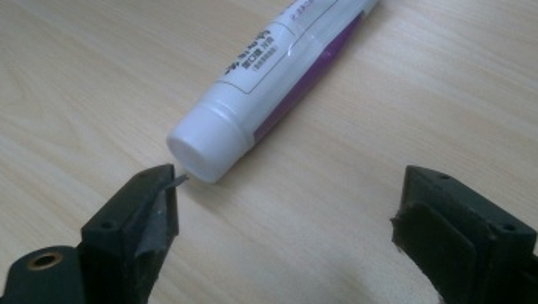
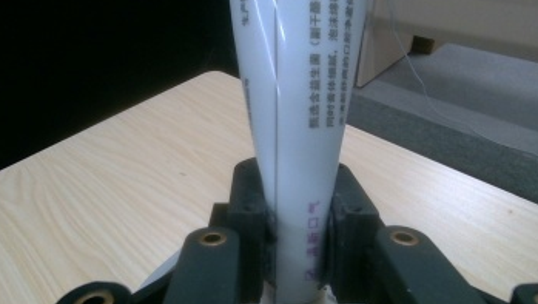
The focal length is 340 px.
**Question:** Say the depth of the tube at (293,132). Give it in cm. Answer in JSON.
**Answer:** {"value_cm": 7.2}

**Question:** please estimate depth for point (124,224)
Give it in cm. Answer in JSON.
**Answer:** {"value_cm": 33.8}

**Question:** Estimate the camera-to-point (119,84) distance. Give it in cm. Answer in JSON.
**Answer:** {"value_cm": 66.7}

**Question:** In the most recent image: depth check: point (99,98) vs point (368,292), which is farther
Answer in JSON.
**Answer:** {"value": "point (99,98)"}

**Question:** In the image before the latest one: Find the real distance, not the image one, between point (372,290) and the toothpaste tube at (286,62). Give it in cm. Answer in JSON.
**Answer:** {"value_cm": 9.9}

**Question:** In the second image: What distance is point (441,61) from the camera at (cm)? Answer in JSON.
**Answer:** {"value_cm": 192.7}

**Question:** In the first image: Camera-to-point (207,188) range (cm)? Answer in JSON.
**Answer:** {"value_cm": 14.4}

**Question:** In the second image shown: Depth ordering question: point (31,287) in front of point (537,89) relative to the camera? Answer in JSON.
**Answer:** {"value": true}

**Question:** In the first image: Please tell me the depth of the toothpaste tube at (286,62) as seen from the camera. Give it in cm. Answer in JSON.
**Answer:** {"value_cm": 14.8}

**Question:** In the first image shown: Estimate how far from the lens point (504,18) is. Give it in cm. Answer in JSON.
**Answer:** {"value_cm": 21.1}

